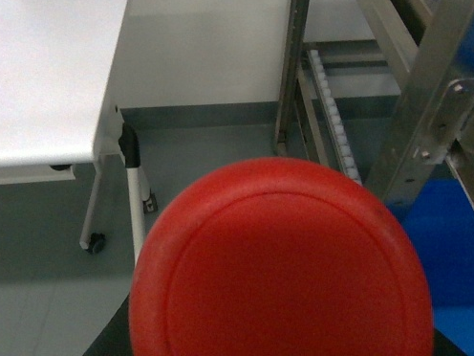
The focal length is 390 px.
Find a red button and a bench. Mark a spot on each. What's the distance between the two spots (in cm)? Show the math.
Red button: pixel (278, 264), depth ≈ 7.1 cm
Bench: pixel (2, 79), depth ≈ 56.3 cm
Offset in the image plane ≈ 33.3 cm
Depth offset = 56.3 - 7.1 = 49.2 cm
Straight-line distance = √(offset in the image plane² + depth offset²) = √(33.3² + 49.2²) = 59.4 cm
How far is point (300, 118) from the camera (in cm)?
112.1
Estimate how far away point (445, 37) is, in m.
0.393
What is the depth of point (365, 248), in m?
0.071
